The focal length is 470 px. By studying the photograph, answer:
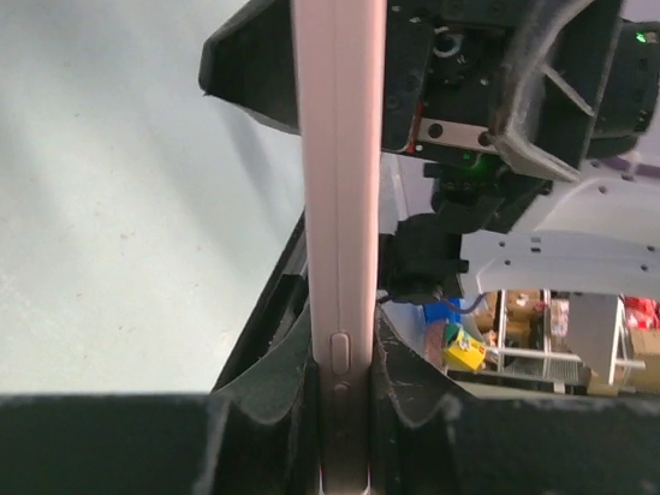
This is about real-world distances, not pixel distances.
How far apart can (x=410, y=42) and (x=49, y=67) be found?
16.1 centimetres

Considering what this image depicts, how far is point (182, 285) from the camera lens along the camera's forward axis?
0.999 ft

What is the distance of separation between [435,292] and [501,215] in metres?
0.160

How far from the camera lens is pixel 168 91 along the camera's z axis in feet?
0.943

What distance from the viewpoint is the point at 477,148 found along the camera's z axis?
0.188 meters

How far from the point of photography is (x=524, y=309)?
4274 mm

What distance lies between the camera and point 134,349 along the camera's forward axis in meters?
0.268

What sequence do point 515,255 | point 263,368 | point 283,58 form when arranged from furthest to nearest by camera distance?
point 515,255, point 283,58, point 263,368

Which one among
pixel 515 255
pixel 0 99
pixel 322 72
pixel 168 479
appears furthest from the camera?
pixel 515 255

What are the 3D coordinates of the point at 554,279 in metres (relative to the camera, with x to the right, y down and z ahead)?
(0.204, 0.029, 0.415)

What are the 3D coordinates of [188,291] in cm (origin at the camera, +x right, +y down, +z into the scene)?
(-9.2, 2.9, 31.0)

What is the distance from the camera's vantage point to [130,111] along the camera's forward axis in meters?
0.260

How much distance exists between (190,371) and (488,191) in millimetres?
225

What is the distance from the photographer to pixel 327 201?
0.076 m

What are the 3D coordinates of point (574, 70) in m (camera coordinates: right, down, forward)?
(0.083, -0.060, 0.156)

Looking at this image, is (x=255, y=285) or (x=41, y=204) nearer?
(x=41, y=204)

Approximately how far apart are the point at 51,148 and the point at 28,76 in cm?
3.1

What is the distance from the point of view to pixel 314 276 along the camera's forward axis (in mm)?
84

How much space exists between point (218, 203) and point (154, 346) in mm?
109

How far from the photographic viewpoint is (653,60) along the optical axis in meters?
0.210

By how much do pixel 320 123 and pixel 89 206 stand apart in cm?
20.5

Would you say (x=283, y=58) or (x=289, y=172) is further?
(x=289, y=172)
